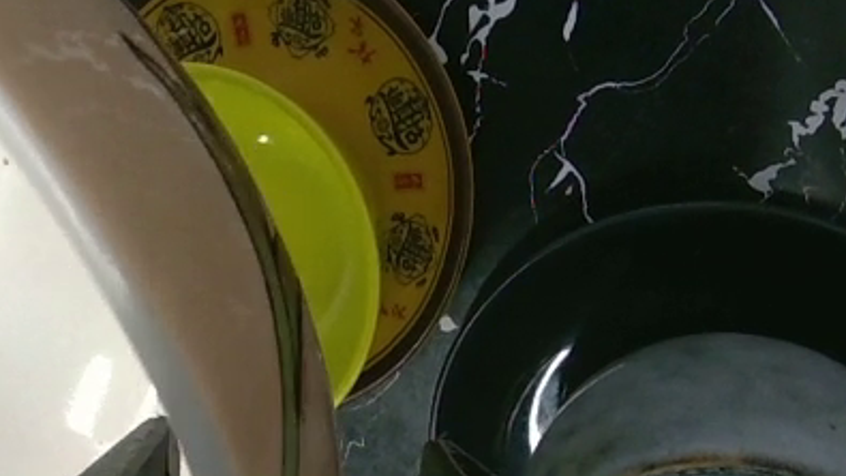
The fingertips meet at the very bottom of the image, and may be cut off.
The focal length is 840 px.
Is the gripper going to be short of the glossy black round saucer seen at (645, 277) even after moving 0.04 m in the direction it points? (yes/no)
yes
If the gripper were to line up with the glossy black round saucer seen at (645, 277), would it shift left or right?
I'm going with right.
